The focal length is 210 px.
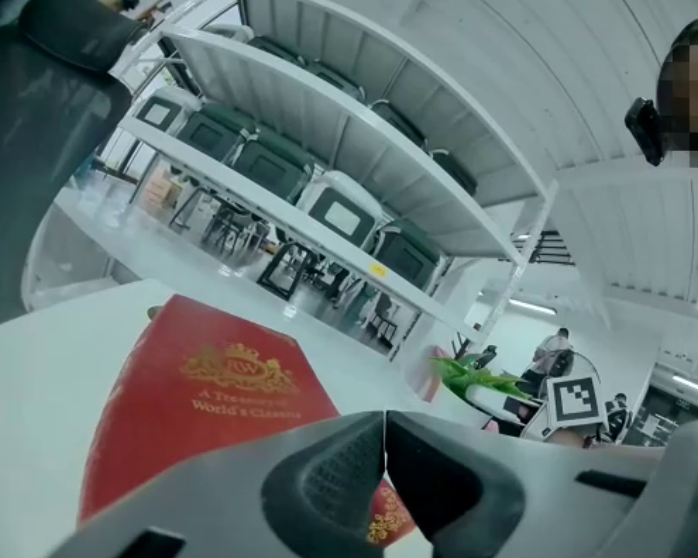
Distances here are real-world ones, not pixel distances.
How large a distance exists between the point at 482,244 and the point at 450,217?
0.734 feet

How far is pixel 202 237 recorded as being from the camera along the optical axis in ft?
11.496

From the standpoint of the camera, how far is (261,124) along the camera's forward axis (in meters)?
1.125

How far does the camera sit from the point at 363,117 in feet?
2.165

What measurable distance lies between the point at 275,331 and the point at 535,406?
0.370m

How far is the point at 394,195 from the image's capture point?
1124mm

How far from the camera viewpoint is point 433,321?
1.282m

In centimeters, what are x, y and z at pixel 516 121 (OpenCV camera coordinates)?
(140.6, -147.3, 134.3)

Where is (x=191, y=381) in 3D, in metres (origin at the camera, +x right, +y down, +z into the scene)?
(-0.115, 0.068, 0.127)

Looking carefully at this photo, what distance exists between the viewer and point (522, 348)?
3.533 metres

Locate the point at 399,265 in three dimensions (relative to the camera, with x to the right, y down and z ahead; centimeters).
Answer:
(20.8, -5.8, 86.8)

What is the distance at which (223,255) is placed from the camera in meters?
3.407

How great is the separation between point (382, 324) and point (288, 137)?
3457 millimetres

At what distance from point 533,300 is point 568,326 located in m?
0.984

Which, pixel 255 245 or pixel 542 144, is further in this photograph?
pixel 255 245

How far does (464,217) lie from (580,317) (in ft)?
14.638

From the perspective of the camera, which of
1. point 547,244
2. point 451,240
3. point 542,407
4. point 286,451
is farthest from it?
point 547,244

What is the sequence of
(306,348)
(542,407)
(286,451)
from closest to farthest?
1. (286,451)
2. (542,407)
3. (306,348)

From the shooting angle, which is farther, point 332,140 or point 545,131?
point 545,131

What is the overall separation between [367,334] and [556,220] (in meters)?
3.459

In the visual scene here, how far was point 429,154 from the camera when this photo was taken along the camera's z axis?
0.853 m

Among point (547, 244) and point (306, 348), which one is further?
point (547, 244)

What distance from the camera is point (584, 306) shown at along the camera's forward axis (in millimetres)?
2670
